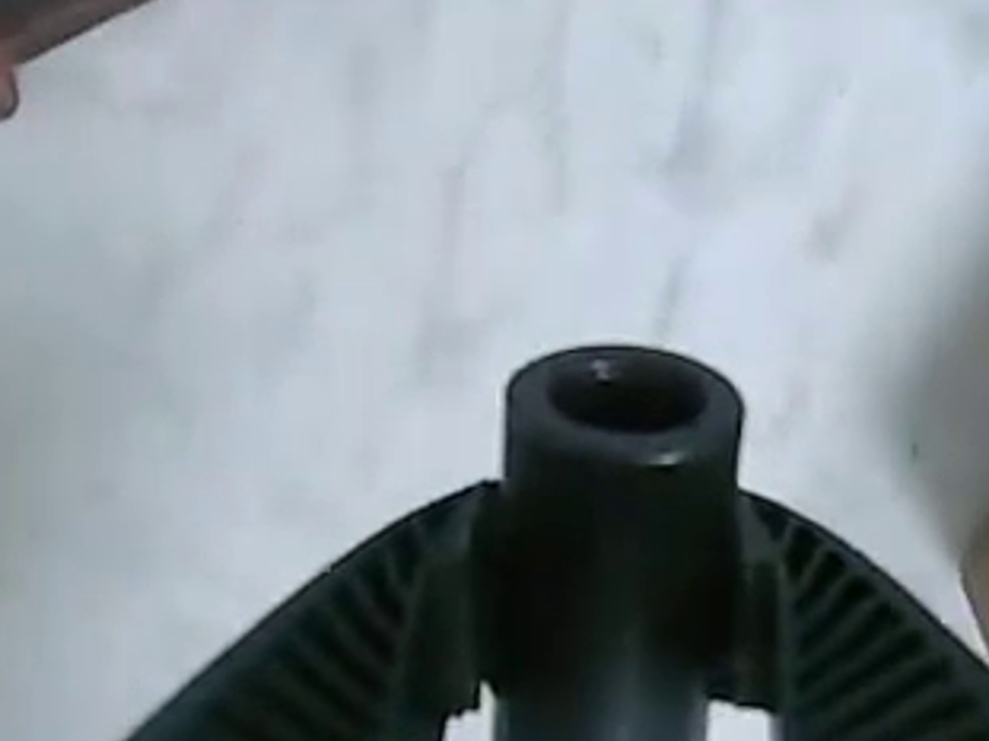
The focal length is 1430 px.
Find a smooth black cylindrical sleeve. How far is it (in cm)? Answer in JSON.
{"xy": [612, 539], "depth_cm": 11.7}
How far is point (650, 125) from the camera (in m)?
0.208
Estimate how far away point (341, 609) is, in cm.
11.2
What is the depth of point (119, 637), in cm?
23.1
